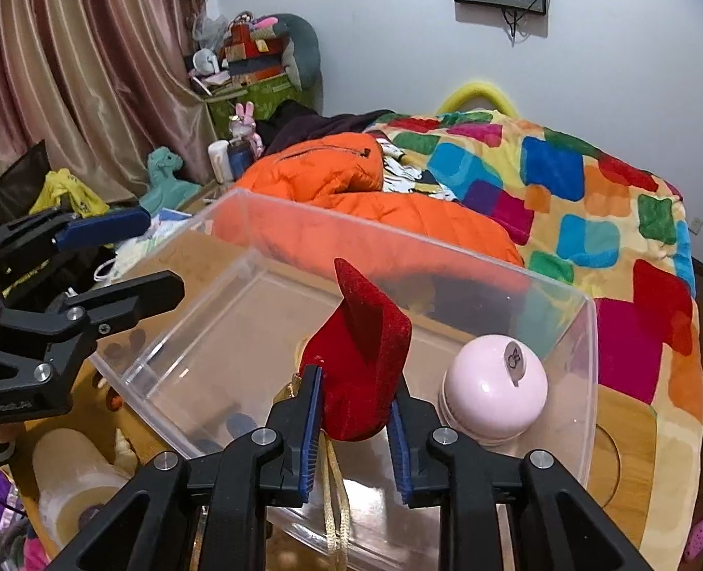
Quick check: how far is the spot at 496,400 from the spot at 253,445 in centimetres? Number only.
12.3
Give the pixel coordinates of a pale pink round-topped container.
494,387
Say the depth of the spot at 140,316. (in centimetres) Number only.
10.8
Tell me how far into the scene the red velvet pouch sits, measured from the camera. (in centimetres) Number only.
11.7
